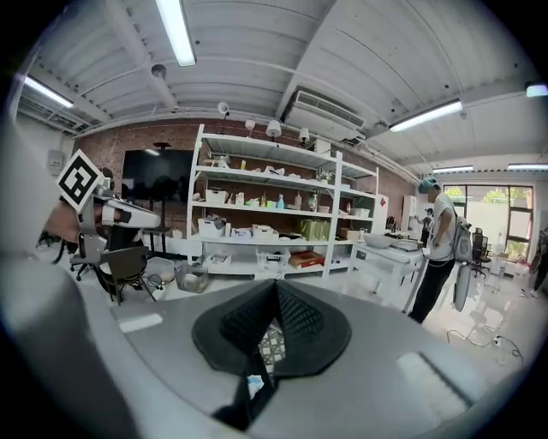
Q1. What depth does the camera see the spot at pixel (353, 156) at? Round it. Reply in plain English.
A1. The spot at pixel (353, 156) appears at a camera distance of 257 centimeters.

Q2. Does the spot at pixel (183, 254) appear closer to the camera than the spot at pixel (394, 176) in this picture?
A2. Yes

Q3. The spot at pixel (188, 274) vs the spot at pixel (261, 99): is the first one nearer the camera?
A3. Yes

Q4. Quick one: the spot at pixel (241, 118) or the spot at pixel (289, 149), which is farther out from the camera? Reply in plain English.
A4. Looking at the spot at pixel (289, 149) and the spot at pixel (241, 118), the one further back is the spot at pixel (241, 118).

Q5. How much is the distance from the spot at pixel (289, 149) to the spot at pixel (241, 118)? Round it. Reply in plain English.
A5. The straight-line distance between the spot at pixel (289, 149) and the spot at pixel (241, 118) is 116 centimeters.

